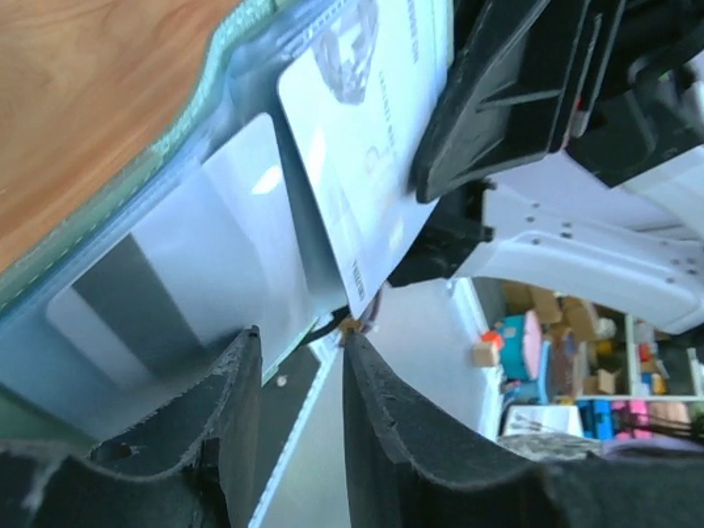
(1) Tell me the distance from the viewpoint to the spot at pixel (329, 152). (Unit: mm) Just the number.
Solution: 134
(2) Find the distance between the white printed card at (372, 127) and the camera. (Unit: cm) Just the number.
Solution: 14.5
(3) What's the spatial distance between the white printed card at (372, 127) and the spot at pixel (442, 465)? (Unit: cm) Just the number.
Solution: 9.6
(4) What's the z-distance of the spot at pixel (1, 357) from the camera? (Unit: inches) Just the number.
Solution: 3.6
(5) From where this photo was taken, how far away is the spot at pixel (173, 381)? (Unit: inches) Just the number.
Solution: 5.3
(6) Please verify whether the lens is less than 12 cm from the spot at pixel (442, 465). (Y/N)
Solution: Y
